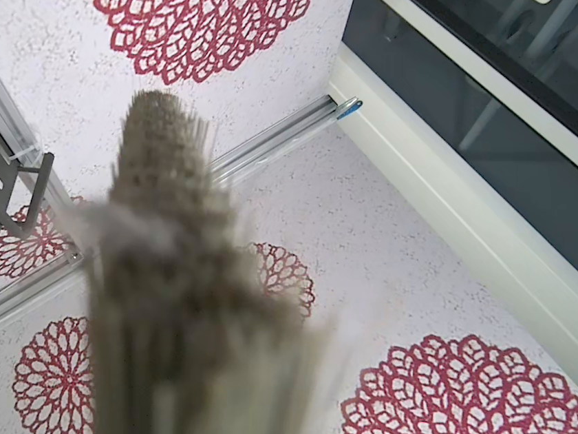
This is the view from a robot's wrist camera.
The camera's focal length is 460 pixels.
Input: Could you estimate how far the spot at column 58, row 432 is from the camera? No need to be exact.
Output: ~68 cm
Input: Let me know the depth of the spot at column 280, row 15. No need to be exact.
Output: ~70 cm
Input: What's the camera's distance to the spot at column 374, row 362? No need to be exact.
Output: ~79 cm
